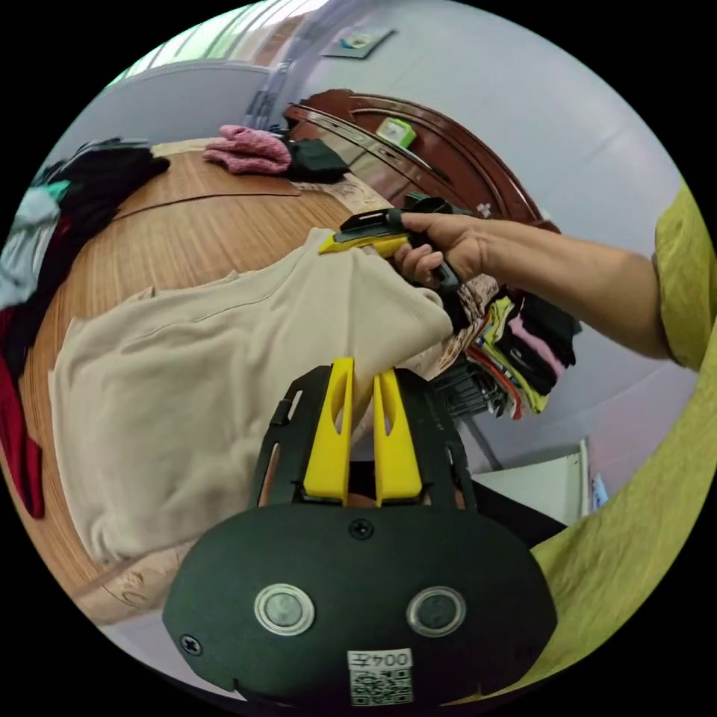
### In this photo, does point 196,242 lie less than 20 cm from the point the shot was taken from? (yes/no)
No.

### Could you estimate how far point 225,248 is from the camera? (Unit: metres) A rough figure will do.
0.43 m from the camera.

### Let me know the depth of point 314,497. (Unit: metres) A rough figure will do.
Point 314,497 sits about 0.06 m away.

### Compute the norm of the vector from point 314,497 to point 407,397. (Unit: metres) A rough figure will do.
Straight line: 0.06 m.

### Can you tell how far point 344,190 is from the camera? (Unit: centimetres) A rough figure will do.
Looks like 87 cm.

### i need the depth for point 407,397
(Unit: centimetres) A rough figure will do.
10 cm.

